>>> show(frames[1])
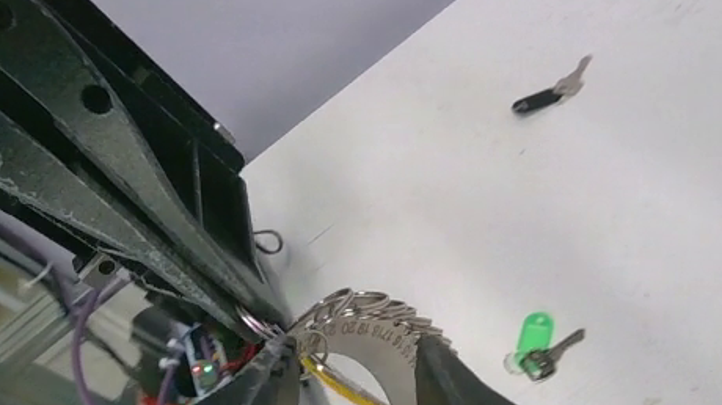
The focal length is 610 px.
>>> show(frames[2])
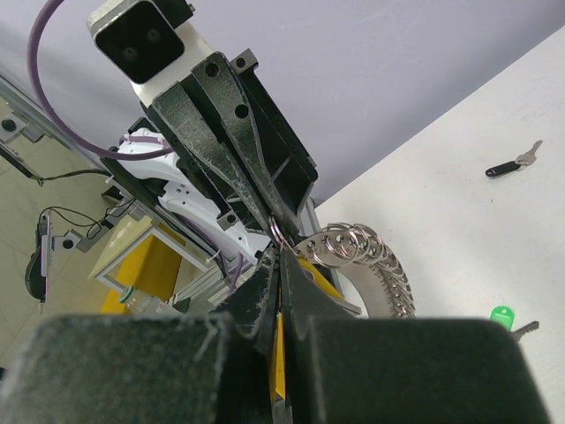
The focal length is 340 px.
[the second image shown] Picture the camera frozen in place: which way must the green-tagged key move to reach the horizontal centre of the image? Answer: Left.
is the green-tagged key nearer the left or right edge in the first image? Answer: Right.
